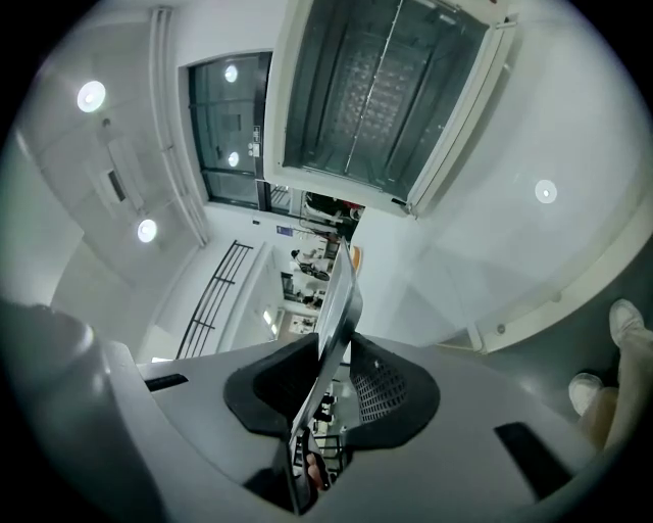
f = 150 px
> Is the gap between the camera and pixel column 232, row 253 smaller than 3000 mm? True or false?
false
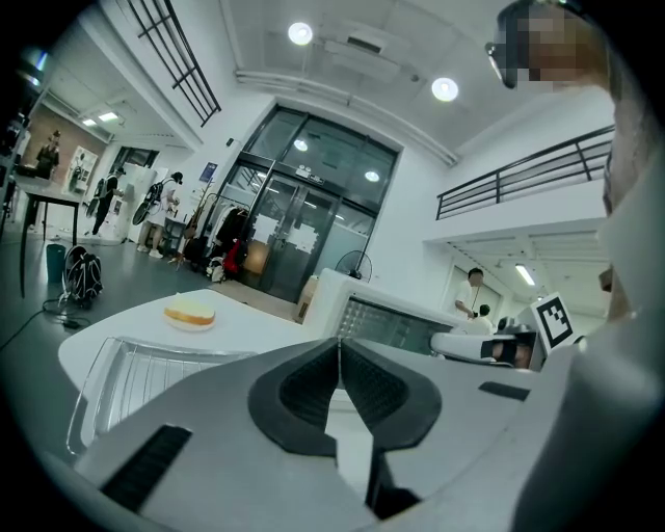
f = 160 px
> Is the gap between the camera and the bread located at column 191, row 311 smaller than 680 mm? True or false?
true
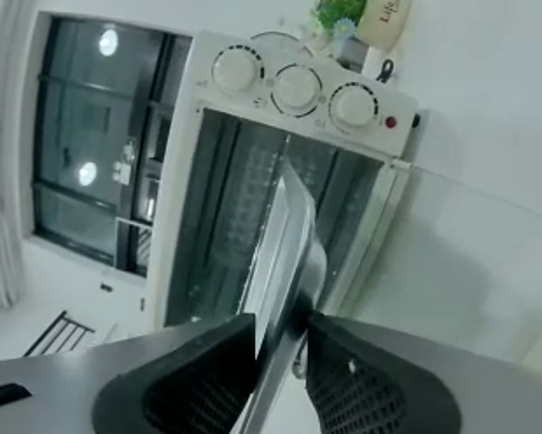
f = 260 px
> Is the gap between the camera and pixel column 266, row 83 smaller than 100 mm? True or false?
false
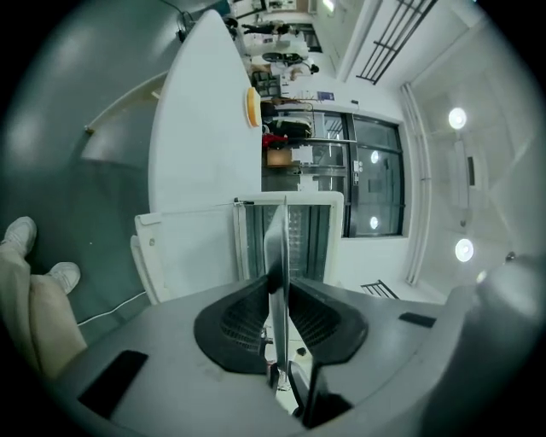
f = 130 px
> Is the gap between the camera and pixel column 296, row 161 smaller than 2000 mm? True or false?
false
